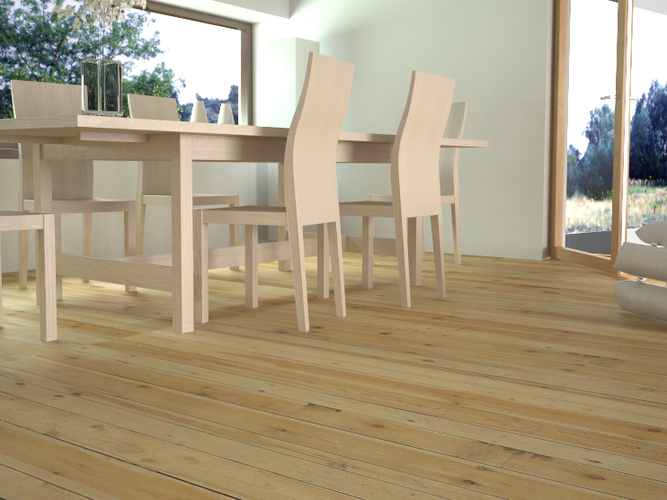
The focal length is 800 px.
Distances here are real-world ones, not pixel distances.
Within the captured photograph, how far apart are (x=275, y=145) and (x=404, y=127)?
57 centimetres

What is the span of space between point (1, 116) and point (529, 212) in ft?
11.1

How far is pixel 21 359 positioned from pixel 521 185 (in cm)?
359

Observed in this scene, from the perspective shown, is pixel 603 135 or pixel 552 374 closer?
pixel 552 374

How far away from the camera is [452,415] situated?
6.40ft

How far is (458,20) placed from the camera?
544 cm

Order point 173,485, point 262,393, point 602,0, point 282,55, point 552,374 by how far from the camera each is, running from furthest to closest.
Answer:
point 282,55, point 602,0, point 552,374, point 262,393, point 173,485

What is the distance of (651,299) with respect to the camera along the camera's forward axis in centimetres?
306

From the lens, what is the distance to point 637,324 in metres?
3.07

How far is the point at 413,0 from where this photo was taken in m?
5.65

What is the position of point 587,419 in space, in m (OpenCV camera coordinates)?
(0.62, 0.41, 1.91)

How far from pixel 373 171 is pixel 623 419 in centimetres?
421

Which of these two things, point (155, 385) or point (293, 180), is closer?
point (155, 385)

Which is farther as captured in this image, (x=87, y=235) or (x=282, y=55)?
(x=282, y=55)

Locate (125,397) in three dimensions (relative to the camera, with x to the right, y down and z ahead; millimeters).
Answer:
(-541, 385, 2129)

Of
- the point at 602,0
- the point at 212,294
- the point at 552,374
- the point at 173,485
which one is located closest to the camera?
the point at 173,485

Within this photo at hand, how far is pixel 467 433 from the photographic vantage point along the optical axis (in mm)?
1823

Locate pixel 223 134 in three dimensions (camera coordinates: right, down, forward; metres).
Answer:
(-0.40, -0.42, 2.90)

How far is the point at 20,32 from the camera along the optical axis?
5024mm

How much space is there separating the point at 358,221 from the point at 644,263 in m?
3.19

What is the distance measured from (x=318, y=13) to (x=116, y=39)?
1551mm

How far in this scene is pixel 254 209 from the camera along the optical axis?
3.10m

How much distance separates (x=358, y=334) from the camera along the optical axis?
9.50ft
